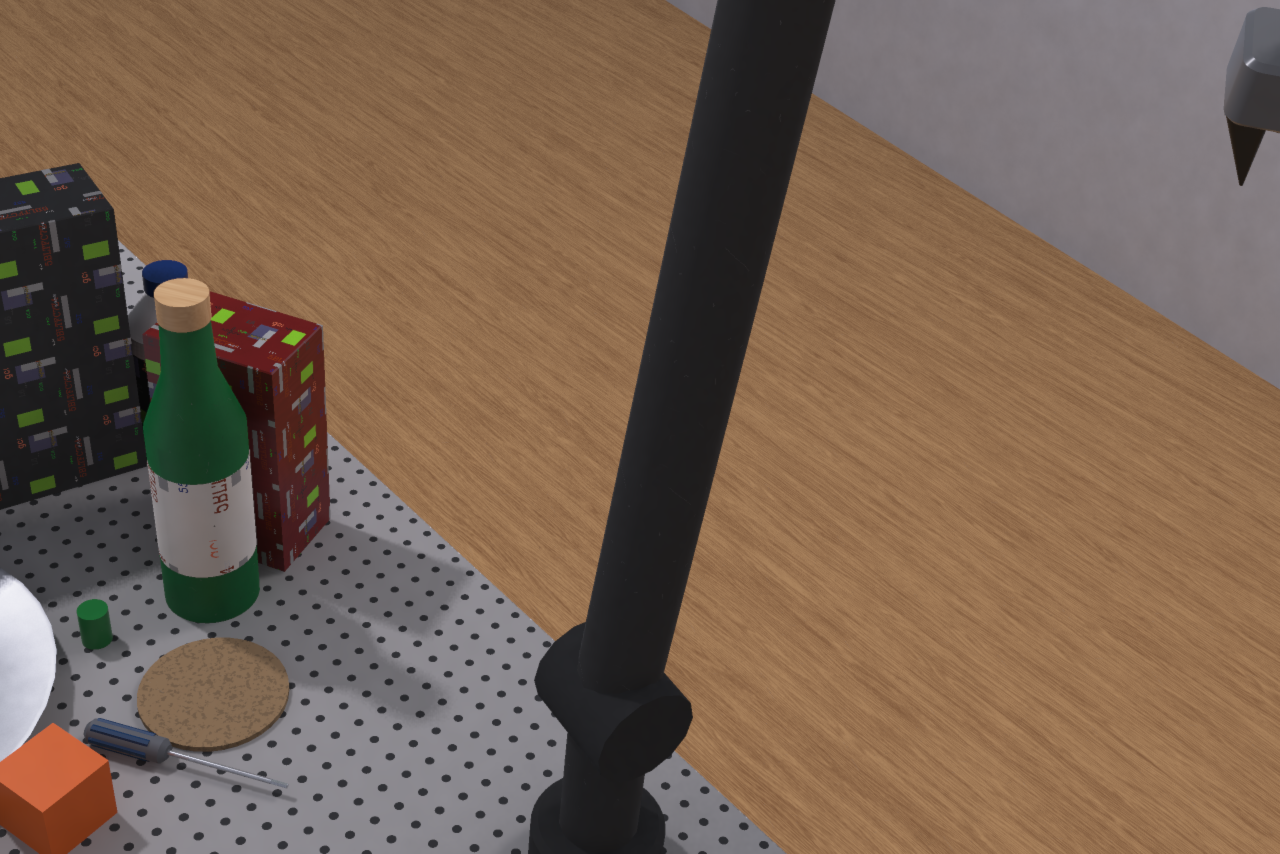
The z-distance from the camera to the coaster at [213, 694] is 93.8 centimetres.
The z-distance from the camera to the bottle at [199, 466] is 91.3 centimetres.
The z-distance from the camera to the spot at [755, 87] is 58.7 centimetres.
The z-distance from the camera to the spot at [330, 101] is 349.8 centimetres.
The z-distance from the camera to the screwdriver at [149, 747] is 88.9 centimetres.
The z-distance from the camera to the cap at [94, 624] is 95.0 centimetres.
